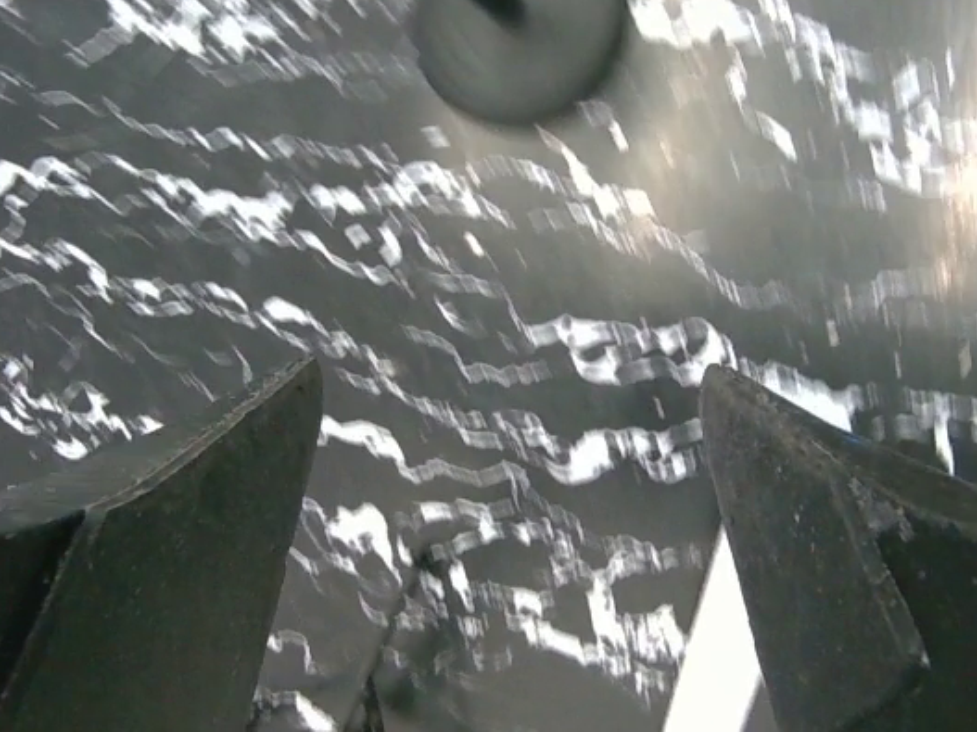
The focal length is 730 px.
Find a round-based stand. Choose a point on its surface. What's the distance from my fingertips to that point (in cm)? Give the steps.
Where the fingertips would meet: pixel (509, 382), depth ≈ 14.9 cm
Round-based stand: pixel (521, 73), depth ≈ 36.1 cm
Ahead = object depth − fingertip depth = 36.1 − 14.9 = 21.2 cm
Right of the fingertips ≈ 0.4 cm
Down from the fingertips ≈ -12.7 cm
Distance = √(ahead² + right² + down²) = √(21.2² + 0.4² + (-12.7)²) = 24.7 cm
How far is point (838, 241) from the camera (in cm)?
32.2
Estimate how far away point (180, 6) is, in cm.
42.2
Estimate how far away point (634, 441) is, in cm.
35.7
